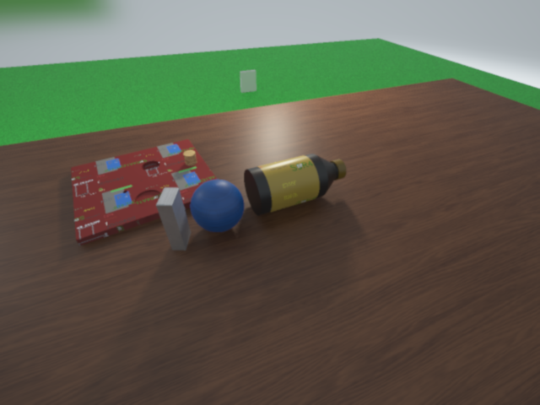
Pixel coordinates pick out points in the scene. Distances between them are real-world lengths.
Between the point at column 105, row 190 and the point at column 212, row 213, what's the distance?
198 millimeters
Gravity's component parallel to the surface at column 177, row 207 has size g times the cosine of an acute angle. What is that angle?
0°
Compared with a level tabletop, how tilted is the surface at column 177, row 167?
0°
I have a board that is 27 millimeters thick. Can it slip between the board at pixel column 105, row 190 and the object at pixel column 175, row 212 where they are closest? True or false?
true
